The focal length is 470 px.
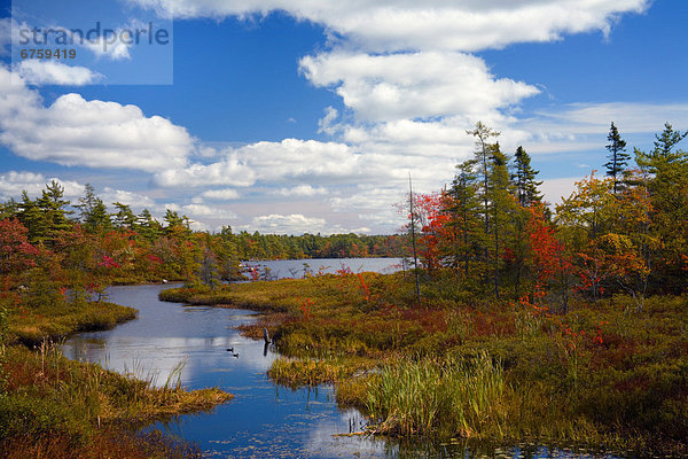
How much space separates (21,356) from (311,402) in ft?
36.3

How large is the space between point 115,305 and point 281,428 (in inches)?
1079

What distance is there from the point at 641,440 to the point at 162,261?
71236mm

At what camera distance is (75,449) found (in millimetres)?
9039

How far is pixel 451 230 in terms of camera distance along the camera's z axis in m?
33.0

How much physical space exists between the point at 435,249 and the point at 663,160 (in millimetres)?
15137

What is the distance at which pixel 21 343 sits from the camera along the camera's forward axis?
23.0m

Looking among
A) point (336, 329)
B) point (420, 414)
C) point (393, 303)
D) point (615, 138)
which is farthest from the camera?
point (615, 138)

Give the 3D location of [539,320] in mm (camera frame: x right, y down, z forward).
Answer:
(7952, 3708, 19203)

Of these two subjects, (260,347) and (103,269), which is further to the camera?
(103,269)

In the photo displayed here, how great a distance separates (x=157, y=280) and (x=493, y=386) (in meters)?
64.8

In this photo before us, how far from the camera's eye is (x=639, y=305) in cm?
2050

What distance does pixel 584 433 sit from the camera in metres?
11.1

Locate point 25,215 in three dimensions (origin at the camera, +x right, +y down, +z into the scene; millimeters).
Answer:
(-37953, -1710, 56312)

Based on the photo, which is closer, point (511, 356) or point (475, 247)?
point (511, 356)

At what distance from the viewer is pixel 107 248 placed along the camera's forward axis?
6619 centimetres

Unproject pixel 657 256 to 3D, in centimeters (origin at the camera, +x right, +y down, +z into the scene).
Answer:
(1652, 142, 2488)

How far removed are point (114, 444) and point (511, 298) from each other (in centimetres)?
2309

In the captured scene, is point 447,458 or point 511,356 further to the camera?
point 511,356

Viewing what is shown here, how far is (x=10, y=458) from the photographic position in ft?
25.8

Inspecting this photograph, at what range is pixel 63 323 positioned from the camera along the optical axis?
2831 cm

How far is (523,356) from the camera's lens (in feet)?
50.8

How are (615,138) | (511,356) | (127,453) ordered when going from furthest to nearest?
(615,138)
(511,356)
(127,453)
